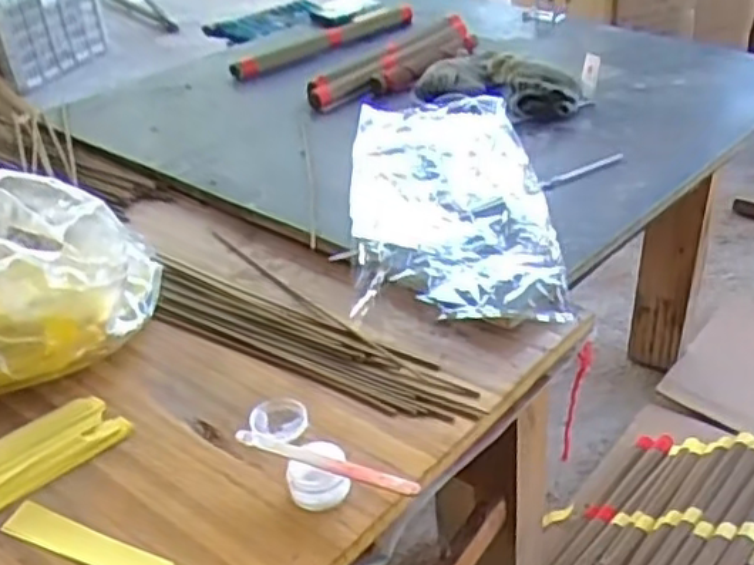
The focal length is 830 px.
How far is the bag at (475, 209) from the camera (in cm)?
79.1
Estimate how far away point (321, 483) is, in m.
0.497
